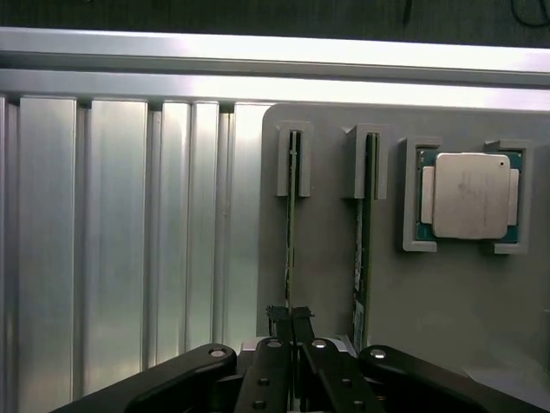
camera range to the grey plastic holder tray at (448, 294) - 18.4 cm
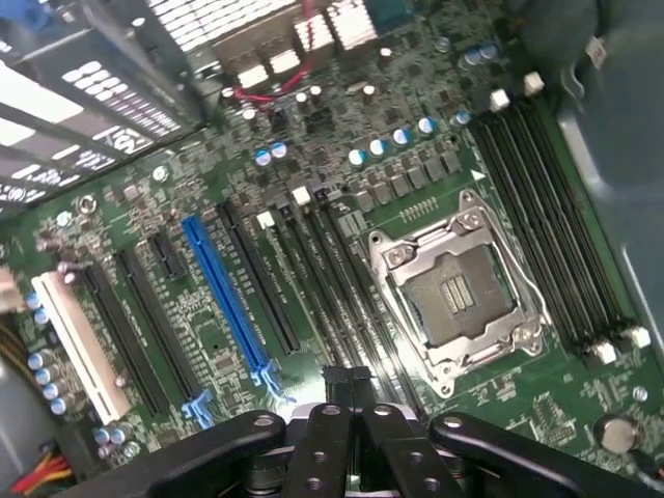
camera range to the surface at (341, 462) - 8.1 cm
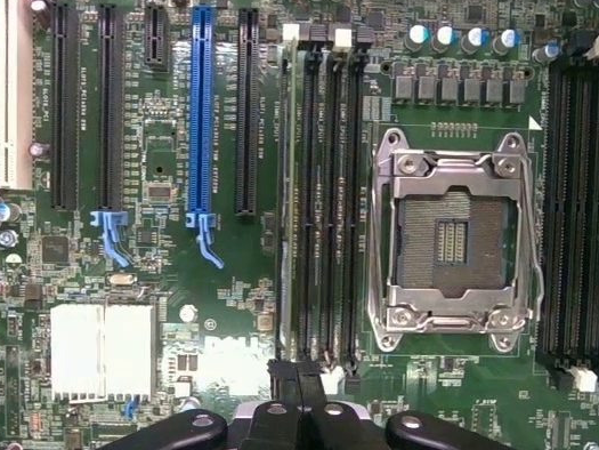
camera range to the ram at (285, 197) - 20.6 cm
